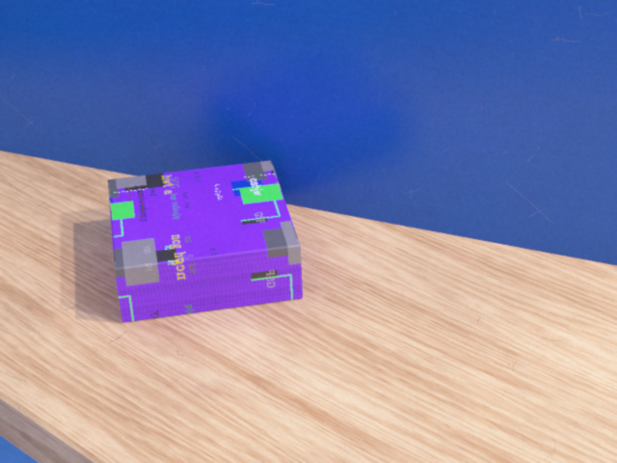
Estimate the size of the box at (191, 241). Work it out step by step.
Real size: about 8.8 cm
Edges: (113, 251), (294, 230)
Size in pixels = sqrt((294 - 113)^2 + (251 - 230)^2) = 182 px
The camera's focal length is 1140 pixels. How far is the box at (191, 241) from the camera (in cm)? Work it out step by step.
Distance from the camera = focal length * real size / size in pixels = 1140 * 8.8 / 182 = 55.1 cm
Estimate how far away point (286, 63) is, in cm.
60.1
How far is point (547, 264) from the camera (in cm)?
58.7
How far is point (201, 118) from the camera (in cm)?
64.1
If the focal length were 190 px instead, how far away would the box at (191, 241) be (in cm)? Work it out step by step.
Distance from the camera = focal length * real size / size in pixels = 190 * 8.8 / 182 = 9.2 cm
